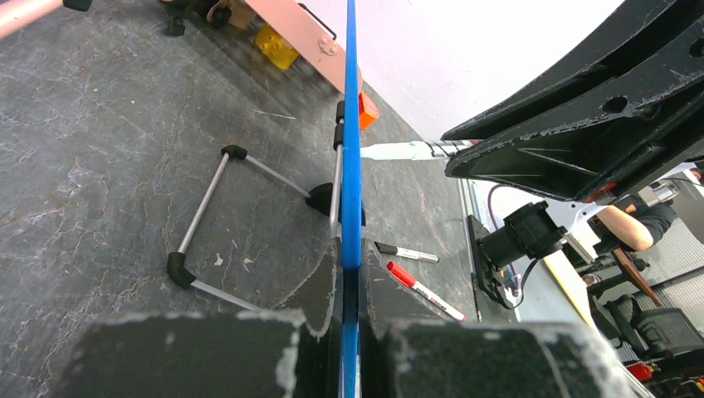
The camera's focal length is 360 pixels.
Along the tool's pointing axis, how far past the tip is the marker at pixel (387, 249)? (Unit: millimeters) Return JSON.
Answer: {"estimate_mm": 150}
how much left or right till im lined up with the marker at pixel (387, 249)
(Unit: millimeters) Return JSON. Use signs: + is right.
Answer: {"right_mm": 38}
